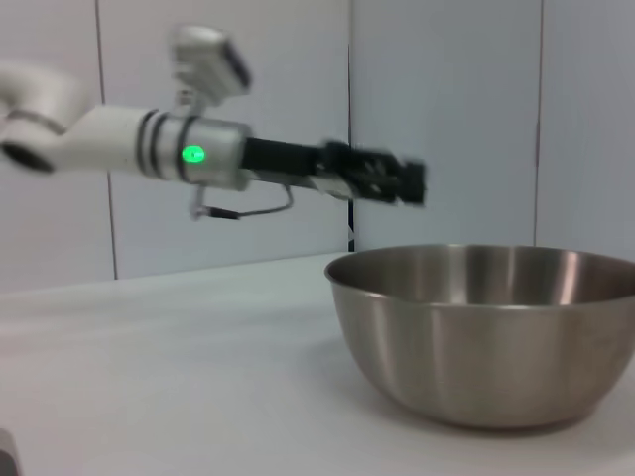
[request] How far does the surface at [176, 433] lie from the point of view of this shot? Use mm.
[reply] ~376 millimeters.
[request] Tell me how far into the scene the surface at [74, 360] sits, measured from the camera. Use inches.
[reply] ~20.3 inches.
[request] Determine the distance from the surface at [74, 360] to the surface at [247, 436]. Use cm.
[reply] ~22.2 centimeters.
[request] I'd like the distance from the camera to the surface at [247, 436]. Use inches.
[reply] ~14.5 inches.
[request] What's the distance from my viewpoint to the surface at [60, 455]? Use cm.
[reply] ~35.3 centimeters.
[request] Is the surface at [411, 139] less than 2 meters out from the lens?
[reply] Yes.
